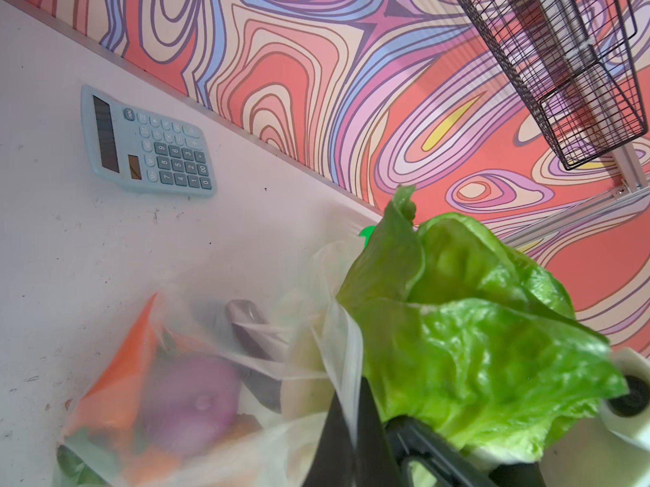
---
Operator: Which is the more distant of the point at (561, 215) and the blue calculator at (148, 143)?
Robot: the point at (561, 215)
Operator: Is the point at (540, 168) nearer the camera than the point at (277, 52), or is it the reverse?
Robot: the point at (277, 52)
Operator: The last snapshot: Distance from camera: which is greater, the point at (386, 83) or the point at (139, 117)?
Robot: the point at (386, 83)
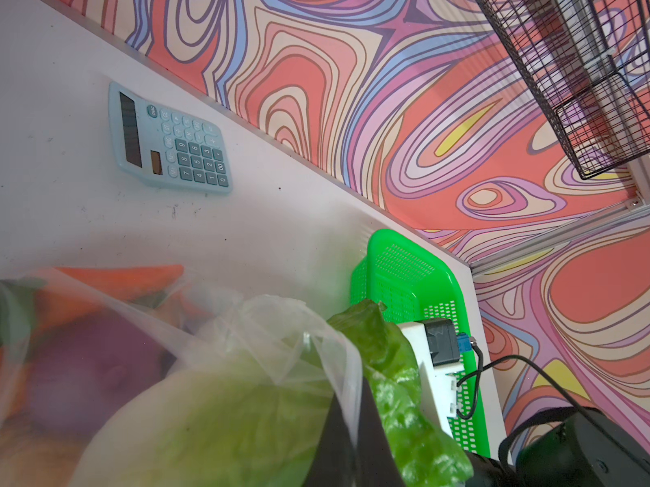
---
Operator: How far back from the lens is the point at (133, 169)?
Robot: 34.0 cm
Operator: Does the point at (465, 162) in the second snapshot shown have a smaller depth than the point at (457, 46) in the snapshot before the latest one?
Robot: no
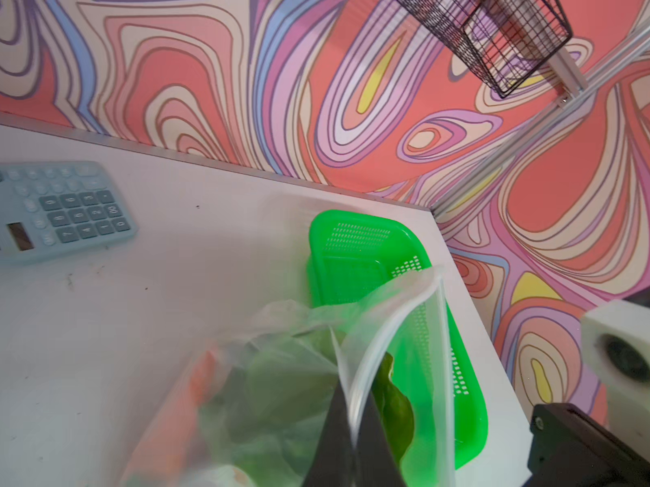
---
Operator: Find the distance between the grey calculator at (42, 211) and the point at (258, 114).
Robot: 31.5 cm
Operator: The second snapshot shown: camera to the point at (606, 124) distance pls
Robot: 42.2 cm
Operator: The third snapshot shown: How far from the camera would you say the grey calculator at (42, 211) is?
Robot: 34.2 cm
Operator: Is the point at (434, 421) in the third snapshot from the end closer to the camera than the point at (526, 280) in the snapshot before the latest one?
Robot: yes
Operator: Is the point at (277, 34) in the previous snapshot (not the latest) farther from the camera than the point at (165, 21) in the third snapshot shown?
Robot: yes
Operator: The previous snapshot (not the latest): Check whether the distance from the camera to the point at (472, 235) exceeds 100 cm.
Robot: no
